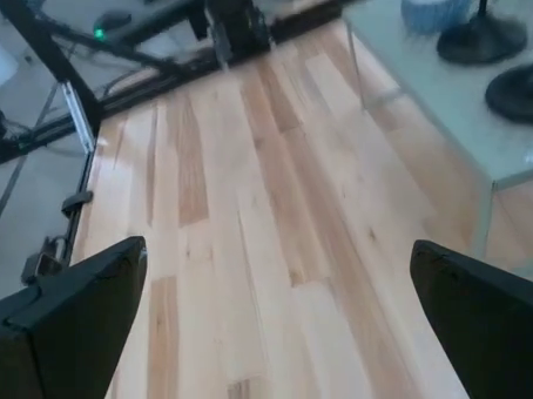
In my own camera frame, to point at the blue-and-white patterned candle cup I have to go up.
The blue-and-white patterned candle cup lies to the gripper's right.
